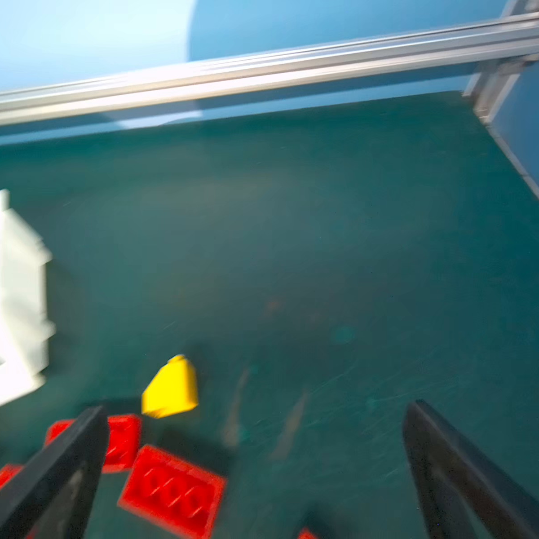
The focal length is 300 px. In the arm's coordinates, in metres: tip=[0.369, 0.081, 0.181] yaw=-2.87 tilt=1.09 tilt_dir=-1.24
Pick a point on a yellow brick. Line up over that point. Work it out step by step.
Yellow brick: pixel (170, 386)
Going straight down, the gripper lands at: (265, 455)
Offset right in the image ≈ -0.071 m
Offset up in the image ≈ 0.043 m
Image right, in the arm's axes = (cos(yaw), sin(yaw)) = (cos(-2.87), sin(-2.87)) = (-0.963, -0.268)
Image up, in the arm's axes = (-sin(yaw), cos(yaw)) = (0.268, -0.963)
Move = offset right · image right + offset up · image up = -0.071 · (-0.963, -0.268) + 0.043 · (0.268, -0.963) = (0.080, -0.022) m
Target = tip + move = (0.369, 0.081) + (0.080, -0.022) = (0.449, 0.059) m
Length of the move = √(0.080² + (-0.022)²) = 0.083 m
Already lined up (within 0.02 m)? 0.083 ≥ 0.02, so no
